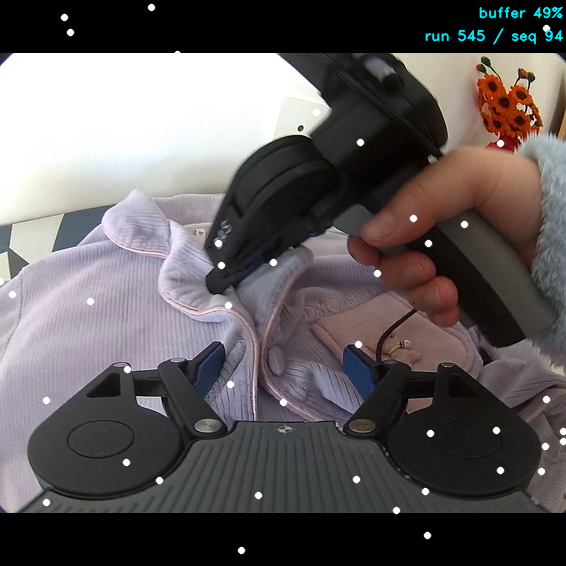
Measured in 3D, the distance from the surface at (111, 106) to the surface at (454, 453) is 42.0 centimetres.
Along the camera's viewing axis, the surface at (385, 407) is 6.8 centimetres out.
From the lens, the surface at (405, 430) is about 5.6 centimetres away.
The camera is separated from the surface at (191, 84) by 25.5 centimetres.
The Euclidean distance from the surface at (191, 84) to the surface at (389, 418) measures 38.9 centimetres.
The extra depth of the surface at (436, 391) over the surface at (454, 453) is 2.7 centimetres.
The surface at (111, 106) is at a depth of 22.5 centimetres.
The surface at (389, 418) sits 6.3 centimetres from the camera.
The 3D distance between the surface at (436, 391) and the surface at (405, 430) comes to 2.4 centimetres.
